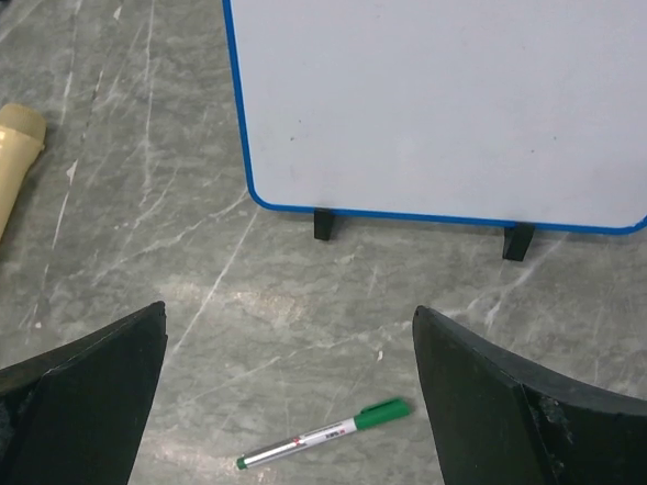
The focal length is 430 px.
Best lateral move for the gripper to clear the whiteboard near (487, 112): left.
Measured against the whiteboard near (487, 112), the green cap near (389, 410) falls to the left in the image.
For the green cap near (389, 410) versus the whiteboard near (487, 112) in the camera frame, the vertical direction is down.
